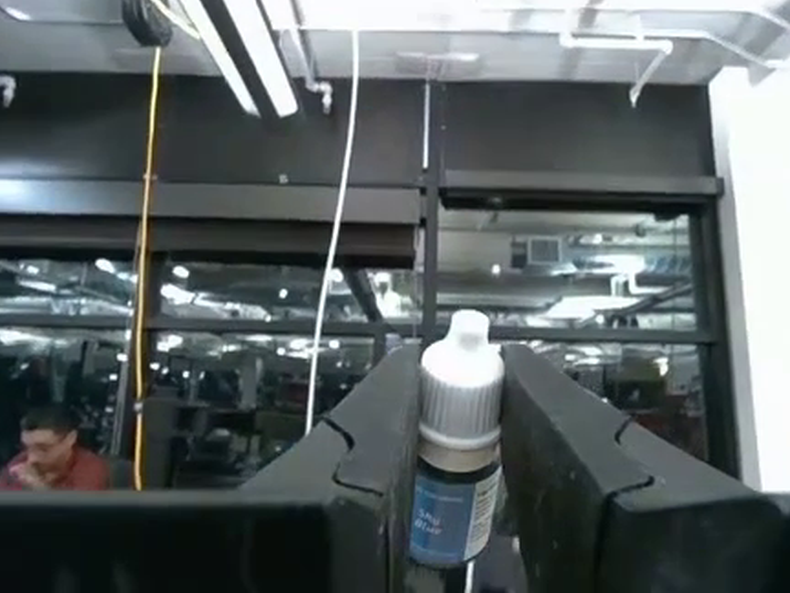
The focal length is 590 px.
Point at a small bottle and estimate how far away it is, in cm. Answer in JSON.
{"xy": [458, 473], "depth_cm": 10.0}
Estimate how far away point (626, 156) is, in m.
2.91
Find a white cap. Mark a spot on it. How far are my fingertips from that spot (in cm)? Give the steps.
Where the fingertips would meet: pixel (462, 373), depth ≈ 11.0 cm
White cap: pixel (461, 357), depth ≈ 9.8 cm
Ahead = object depth − fingertip depth = 9.8 − 11.0 = -1.2 cm
Right of the fingertips ≈ -0.1 cm
Down from the fingertips ≈ -0.4 cm
Straight-line distance = √(ahead² + right² + down²) = √((-1.2)² + (-0.1)² + (-0.4)²) = 1.3 cm
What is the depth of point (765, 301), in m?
2.60
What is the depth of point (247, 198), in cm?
285.8
